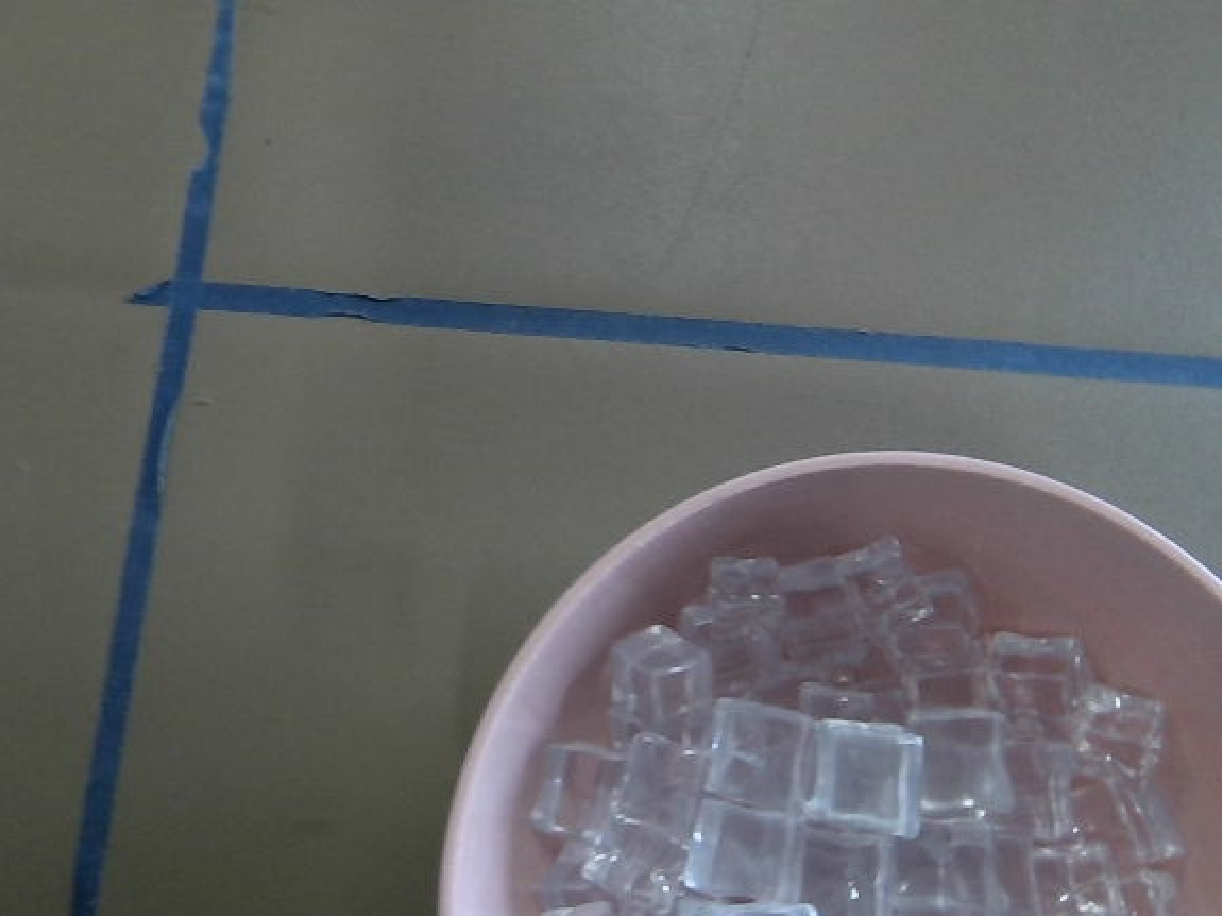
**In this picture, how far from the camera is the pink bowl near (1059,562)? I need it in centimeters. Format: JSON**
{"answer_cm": 24.6}

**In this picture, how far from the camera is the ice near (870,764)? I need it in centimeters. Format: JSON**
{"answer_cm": 24.7}

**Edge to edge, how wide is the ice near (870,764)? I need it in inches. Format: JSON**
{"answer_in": 1.0}

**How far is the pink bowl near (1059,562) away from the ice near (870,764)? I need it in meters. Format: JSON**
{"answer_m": 0.069}

